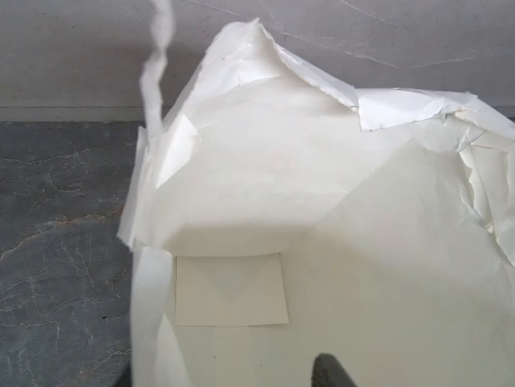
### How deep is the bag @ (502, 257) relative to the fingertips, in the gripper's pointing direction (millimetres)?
About 65 millimeters.

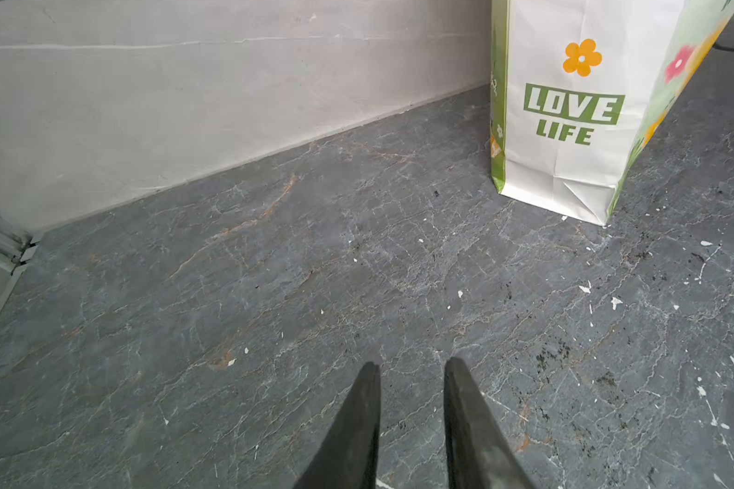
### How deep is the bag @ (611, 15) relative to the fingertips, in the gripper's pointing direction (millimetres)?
About 167 millimeters.

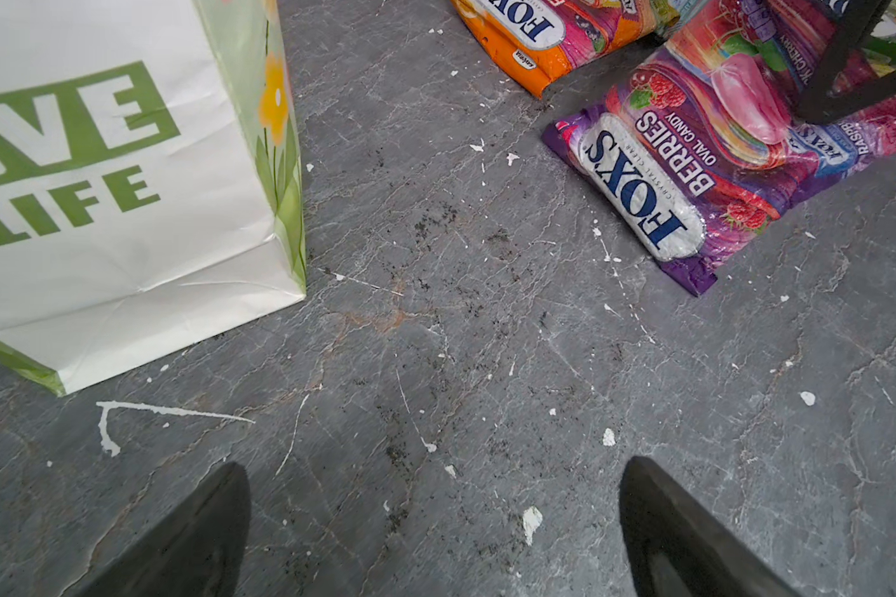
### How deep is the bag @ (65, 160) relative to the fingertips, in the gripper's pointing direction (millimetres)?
About 55 millimeters.

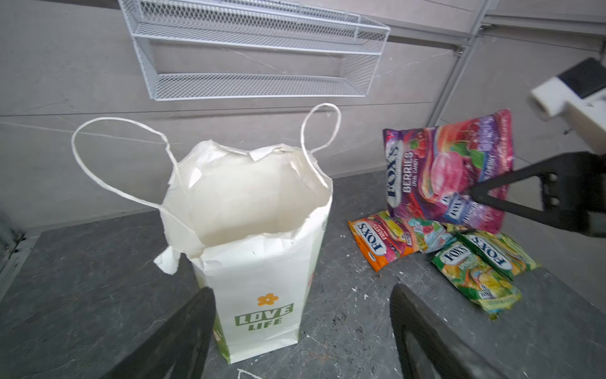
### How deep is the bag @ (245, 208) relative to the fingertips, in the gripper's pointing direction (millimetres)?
About 291 millimeters.

